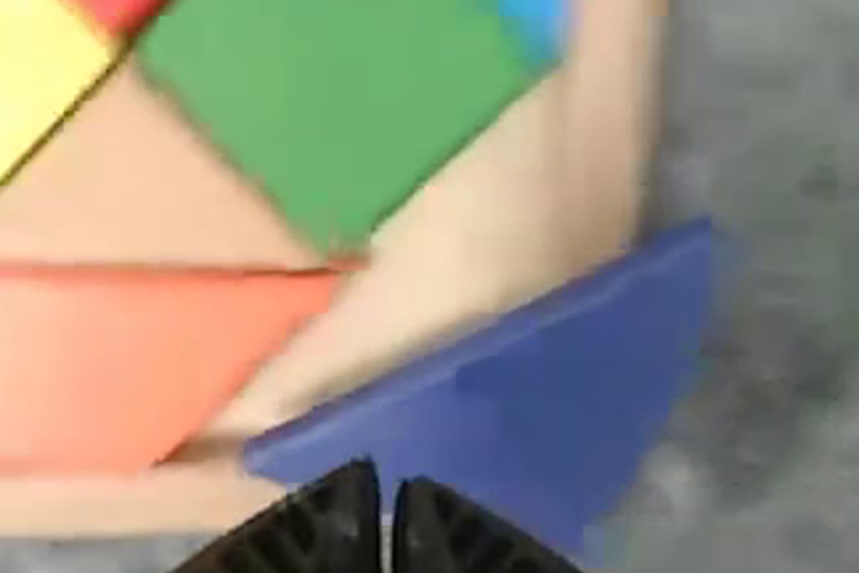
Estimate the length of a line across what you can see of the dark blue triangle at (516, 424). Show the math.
Physical size ~ 3.7 cm
Endpoints: (471, 334), (581, 552)
Apparent size = sqrt((581 - 471)**2 + (552 - 334)**2) = 244 px
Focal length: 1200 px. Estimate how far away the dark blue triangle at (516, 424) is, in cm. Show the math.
Distance = focal length * physical size / apparent size = 1200 * 3.7 / 244 = 18.2 cm
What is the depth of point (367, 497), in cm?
12.1
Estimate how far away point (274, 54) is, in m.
0.16
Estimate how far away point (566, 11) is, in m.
0.16
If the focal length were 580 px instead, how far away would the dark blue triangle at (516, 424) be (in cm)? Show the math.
Distance = focal length * physical size / apparent size = 580 * 3.7 / 244 = 8.8 cm
